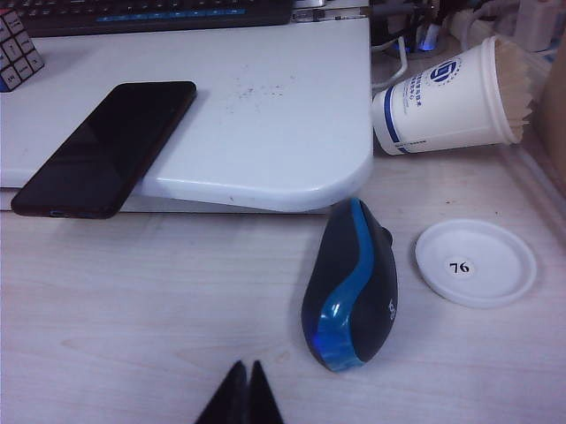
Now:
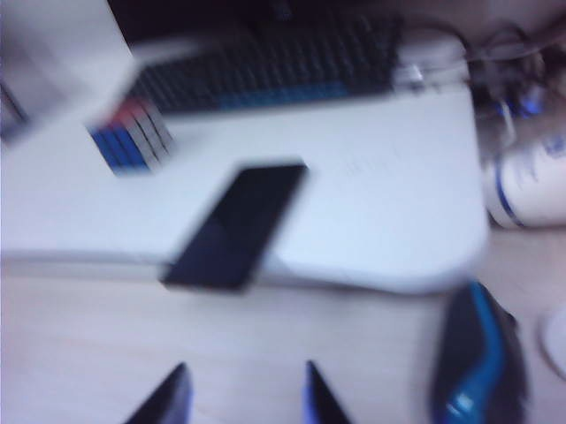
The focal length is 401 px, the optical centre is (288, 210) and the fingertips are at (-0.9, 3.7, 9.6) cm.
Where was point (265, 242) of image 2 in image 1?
[143, 163]
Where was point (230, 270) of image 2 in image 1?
[101, 193]
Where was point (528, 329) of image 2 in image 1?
[405, 245]
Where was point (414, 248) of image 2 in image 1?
[301, 168]
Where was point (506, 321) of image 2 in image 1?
[380, 233]
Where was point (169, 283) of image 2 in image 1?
[18, 207]
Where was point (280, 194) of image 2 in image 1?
[163, 114]
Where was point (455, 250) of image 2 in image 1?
[340, 171]
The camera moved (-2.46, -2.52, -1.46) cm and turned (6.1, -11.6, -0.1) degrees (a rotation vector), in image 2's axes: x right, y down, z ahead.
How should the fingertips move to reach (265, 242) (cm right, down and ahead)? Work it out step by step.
Same point in image 1: (143, 163)
Lens distortion: small
Corrected for the turn = (143, 163) rotated by (-6.1, 11.6, 0.1) degrees = (230, 207)
Disparity in x = 230 - 265 = -35 px
Pixels from centre = 230 - 288 = -58 px
Depth = (focal length × move right - pixels from centre × move ahead) / disparity = (401 × (-2.46) - (-58) × (-1.46)) / (-35) = (-986.46 - 84.68) / (-35) = -1071.14 / (-35) = 30.6 cm
Right of the camera = (x - centre x) × depth / focal length = (265 - 288) × 30.6 / 401 = -1.8 cm
Down from the camera = (y - centre y) × depth / focal length = (242 - 210) × 30.6 / 401 = 2.4 cm
Offset = (right, down, depth) - fingertips = (-1.8, 2.4, 30.6) - (-0.9, 3.7, 9.6) = (-0.9, -1.3, 21.0) cm
Between the fingers? no
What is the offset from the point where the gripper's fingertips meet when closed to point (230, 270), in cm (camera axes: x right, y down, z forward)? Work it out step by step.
Same point in image 1: (101, 193)
Lens distortion: small
Corrected for the turn = (101, 193) rotated by (-6.1, 11.6, 0.1) degrees = (192, 235)
Disparity in x = 192 - 230 = -38 px
Pixels from centre = 192 - 288 = -96 px
Depth = (focal length × move right - pixels from centre × move ahead) / disparity = (401 × (-2.46) - (-96) × (-1.46)) / (-38) = (-986.46 - 140.16) / (-38) = -1126.62 / (-38) = 29.6 cm
Right of the camera = (x - centre x) × depth / focal length = (230 - 288) × 29.6 / 401 = -4.3 cm
Down from the camera = (y - centre y) × depth / focal length = (270 - 210) × 29.6 / 401 = 4.4 cm
Offset = (right, down, depth) - fingertips = (-4.3, 4.4, 29.6) - (-0.9, 3.7, 9.6) = (-3.4, 0.7, 20.0) cm
Between the fingers? no
